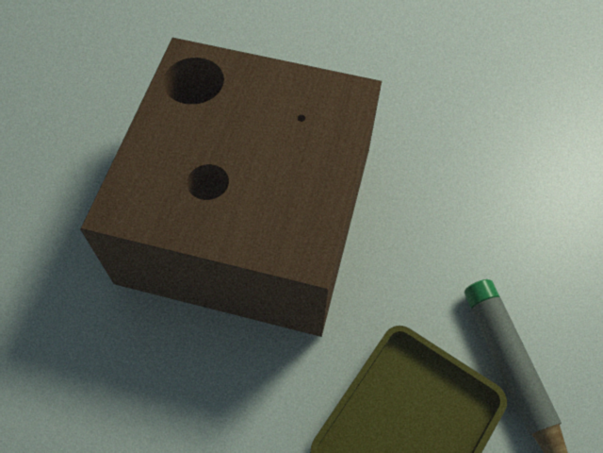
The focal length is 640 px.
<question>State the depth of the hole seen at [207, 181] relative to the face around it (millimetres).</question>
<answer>18 mm.</answer>
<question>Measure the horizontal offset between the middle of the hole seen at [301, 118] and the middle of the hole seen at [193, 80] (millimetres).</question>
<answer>63 mm.</answer>
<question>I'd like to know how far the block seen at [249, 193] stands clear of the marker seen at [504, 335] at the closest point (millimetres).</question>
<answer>70 mm.</answer>
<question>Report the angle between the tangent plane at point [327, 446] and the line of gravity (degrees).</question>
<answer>90 deg.</answer>
